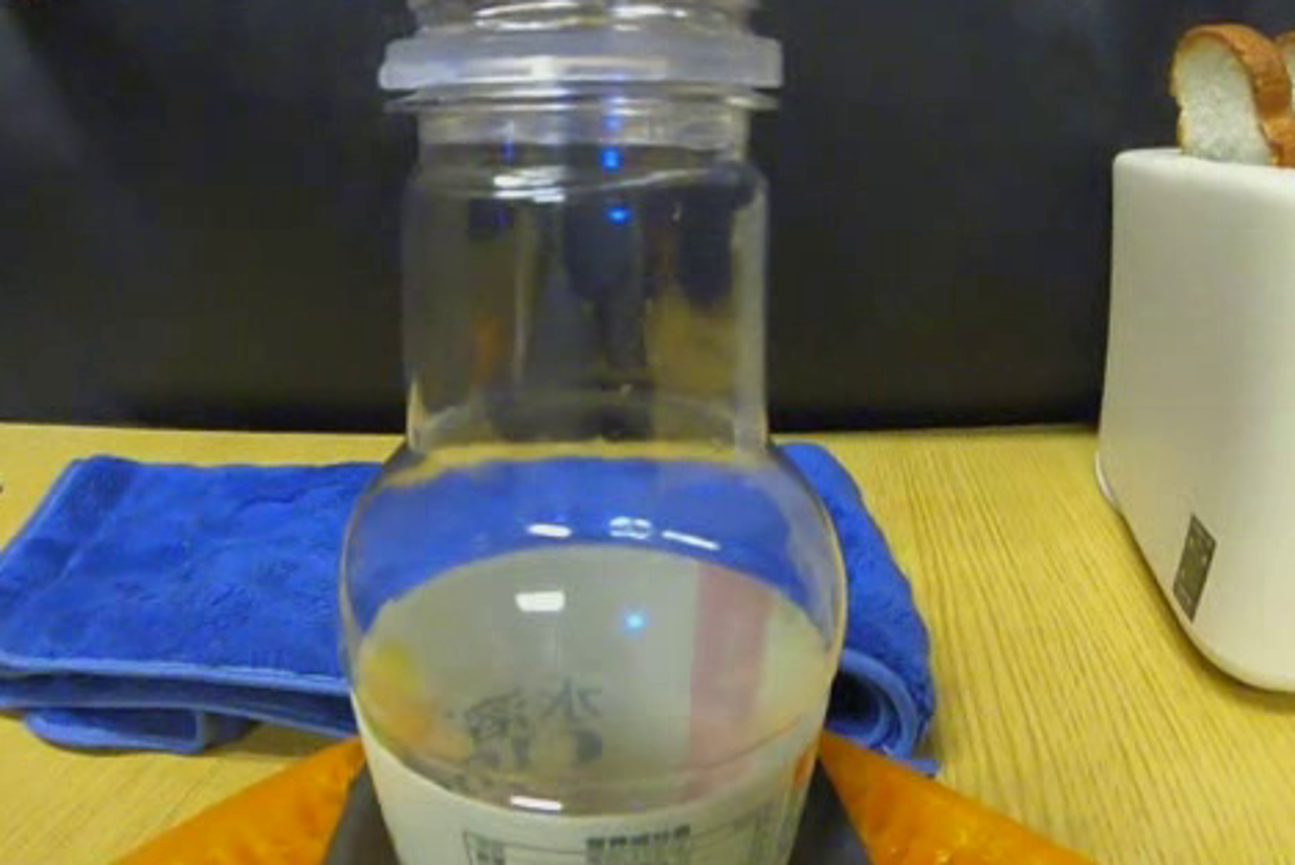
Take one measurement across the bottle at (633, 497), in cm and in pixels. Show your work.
Physical size: about 4.9 cm
Edges: (363, 497), (813, 497)
Size in pixels = 813 - 363 = 450 px
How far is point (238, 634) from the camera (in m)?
0.221
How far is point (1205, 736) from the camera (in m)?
0.186
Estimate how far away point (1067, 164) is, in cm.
36.5
